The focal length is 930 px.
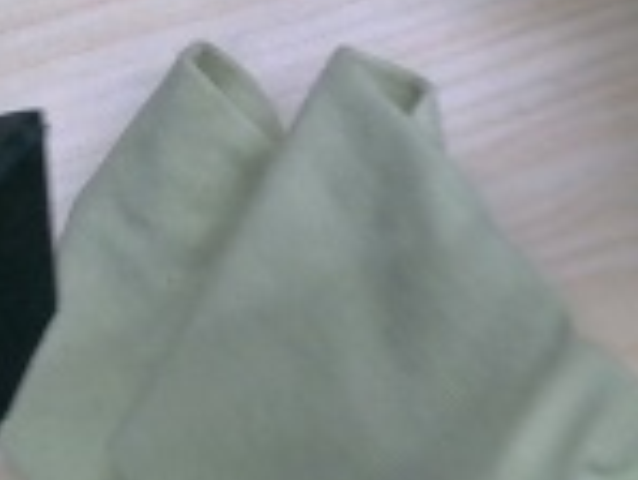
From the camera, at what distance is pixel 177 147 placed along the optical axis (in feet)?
0.60

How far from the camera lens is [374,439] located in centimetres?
15.9

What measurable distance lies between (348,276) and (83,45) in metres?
0.09

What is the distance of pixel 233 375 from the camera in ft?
0.53

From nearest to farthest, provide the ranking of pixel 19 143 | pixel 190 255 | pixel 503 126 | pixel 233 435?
1. pixel 19 143
2. pixel 233 435
3. pixel 190 255
4. pixel 503 126

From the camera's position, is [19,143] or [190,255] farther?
[190,255]

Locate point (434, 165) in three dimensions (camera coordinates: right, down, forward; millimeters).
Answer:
(20, -13, 161)

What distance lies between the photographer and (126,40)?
212 millimetres

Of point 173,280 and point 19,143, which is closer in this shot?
point 19,143

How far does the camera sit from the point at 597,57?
213mm

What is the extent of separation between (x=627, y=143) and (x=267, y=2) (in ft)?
0.29

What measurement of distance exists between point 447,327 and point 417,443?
0.065 ft

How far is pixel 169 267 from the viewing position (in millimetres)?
185

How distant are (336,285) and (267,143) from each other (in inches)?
1.29

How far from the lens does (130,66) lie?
0.689ft

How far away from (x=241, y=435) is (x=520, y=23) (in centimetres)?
11.6

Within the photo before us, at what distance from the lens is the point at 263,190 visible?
0.17 meters

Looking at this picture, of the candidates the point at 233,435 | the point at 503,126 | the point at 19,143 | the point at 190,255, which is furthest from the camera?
the point at 503,126

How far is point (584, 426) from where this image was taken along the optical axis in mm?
193

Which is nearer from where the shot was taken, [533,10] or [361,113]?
[361,113]

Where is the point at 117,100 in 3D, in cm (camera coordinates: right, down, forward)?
(-4.5, -3.2, 20.8)

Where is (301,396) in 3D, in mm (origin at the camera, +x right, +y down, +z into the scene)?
(-3, 26, 160)

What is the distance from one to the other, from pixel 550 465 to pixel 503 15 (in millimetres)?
101
